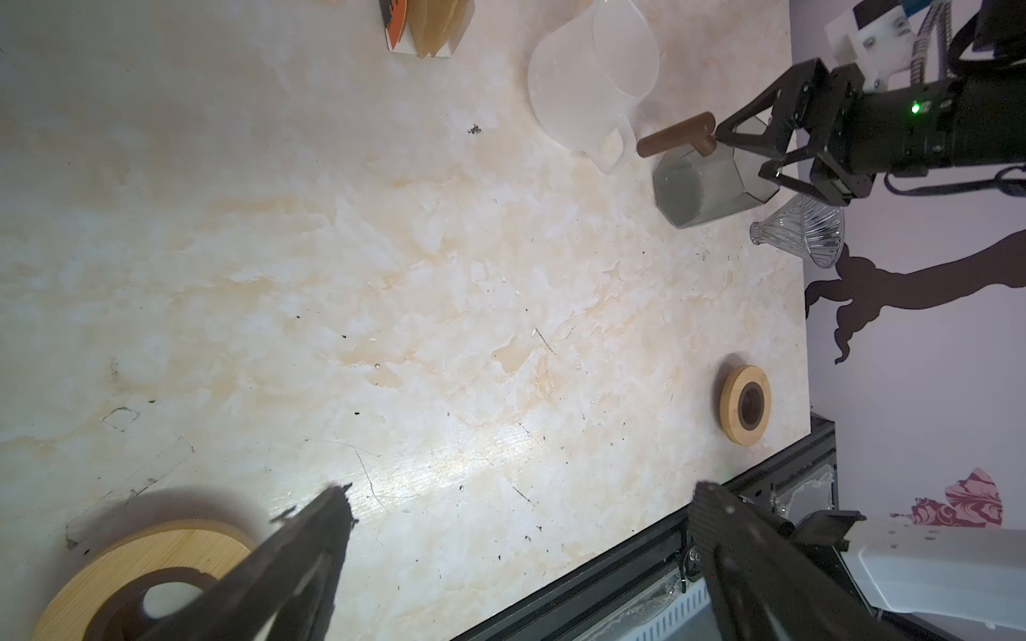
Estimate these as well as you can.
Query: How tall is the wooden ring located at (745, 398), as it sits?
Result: I'd say 1 inch.
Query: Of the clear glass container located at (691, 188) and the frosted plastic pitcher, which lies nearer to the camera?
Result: The frosted plastic pitcher, I think.
